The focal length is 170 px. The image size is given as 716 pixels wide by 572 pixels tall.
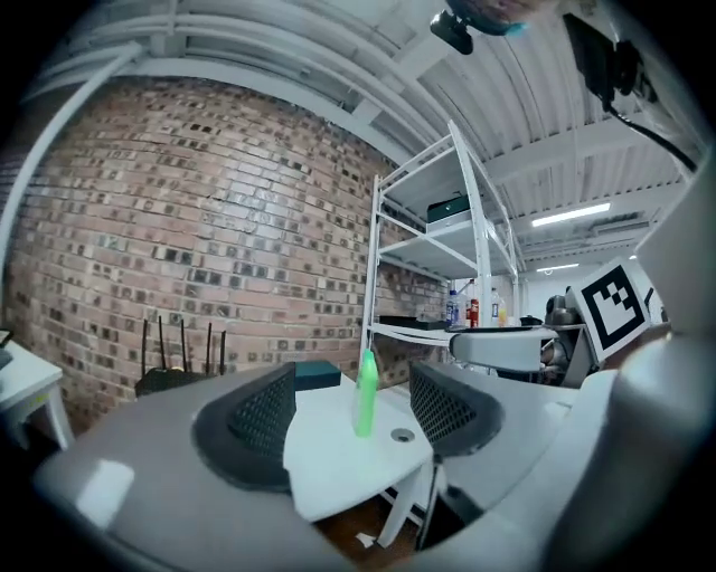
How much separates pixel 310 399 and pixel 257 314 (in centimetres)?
39.2

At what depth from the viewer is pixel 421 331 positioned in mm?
647

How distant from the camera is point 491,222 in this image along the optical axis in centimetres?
70.8

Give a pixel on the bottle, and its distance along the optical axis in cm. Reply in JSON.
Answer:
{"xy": [366, 392], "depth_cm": 36.4}

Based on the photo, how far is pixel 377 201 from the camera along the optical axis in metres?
1.008

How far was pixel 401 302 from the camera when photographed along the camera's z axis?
1.130m

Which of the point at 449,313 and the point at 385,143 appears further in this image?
the point at 385,143

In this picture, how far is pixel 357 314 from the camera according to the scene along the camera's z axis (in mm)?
918

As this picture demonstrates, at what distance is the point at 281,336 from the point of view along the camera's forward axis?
0.678 m

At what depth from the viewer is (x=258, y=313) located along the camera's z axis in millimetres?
636

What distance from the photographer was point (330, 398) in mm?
539

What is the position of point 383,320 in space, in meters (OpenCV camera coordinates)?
(0.131, 0.203, 0.882)

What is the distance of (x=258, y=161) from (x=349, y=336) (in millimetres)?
1022

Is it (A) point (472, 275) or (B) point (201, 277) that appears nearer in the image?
(B) point (201, 277)

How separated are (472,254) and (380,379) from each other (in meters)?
0.898

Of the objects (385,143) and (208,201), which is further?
(385,143)

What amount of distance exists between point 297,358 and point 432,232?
81.8cm

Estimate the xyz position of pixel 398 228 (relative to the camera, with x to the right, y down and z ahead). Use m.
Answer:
(0.296, -0.399, 1.195)
